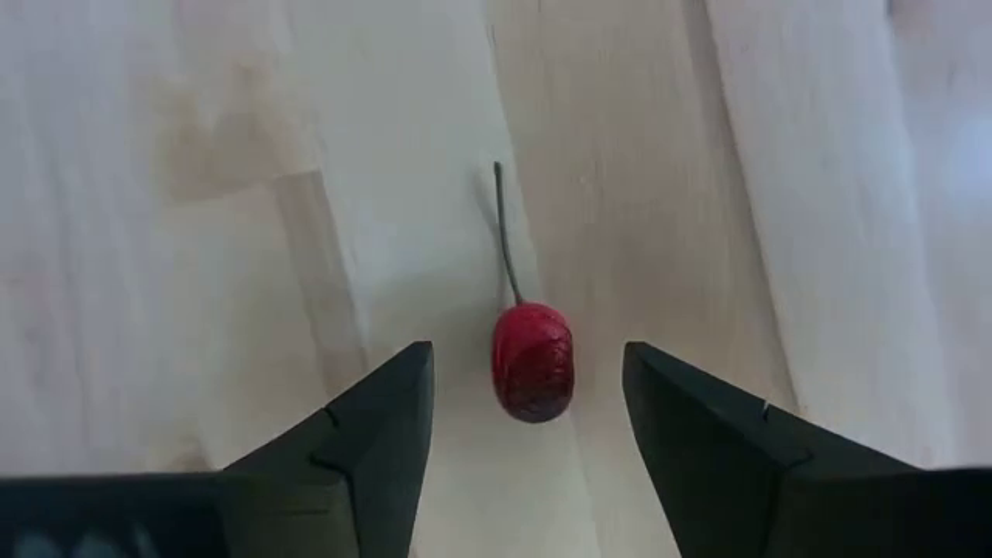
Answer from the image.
Where is the small red cherry located at (532, 360) vertically relative to where my hand is pointing, in the wrist camera image (millimeters)? Reply in plain English.

Looking through the wrist camera, the vertical separation between the gripper's forward line and the small red cherry located at (532, 360) is 3 mm up.

Find the left/right offset of the small red cherry located at (532, 360) relative to the tips of the gripper. Use millimeters. Reply in plain English.

The side-to-side move that centers the gripper on the small red cherry located at (532, 360) is 3 mm left.

